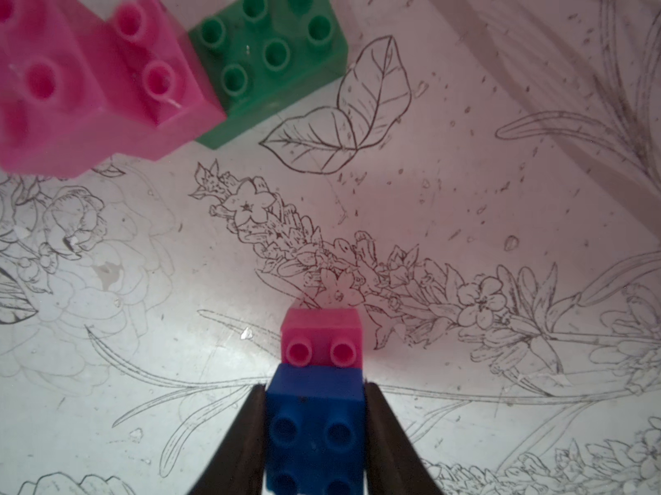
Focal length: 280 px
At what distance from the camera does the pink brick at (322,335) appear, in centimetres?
10 cm

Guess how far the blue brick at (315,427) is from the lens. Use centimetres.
8 cm

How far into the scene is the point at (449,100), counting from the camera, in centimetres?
12 cm

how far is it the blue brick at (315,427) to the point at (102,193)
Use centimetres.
13 cm

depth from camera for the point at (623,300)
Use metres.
0.13 m

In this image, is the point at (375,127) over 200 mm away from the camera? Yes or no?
No

